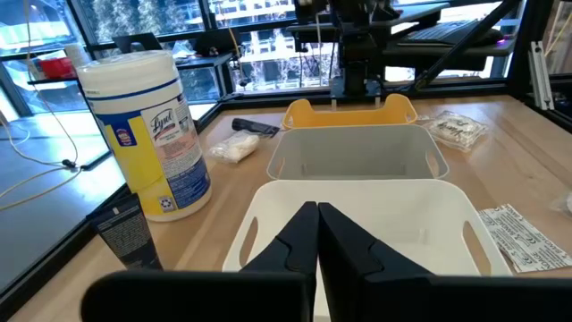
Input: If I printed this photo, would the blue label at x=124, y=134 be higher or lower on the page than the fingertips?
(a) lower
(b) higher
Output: (b) higher
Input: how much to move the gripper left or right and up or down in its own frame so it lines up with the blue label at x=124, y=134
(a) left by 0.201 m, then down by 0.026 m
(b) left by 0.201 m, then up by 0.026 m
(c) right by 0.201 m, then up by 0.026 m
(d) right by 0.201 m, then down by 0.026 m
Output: (a) left by 0.201 m, then down by 0.026 m
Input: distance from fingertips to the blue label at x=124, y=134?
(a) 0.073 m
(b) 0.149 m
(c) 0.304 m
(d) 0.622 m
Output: (c) 0.304 m
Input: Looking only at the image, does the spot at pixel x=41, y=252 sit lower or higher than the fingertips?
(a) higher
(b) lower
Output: (b) lower
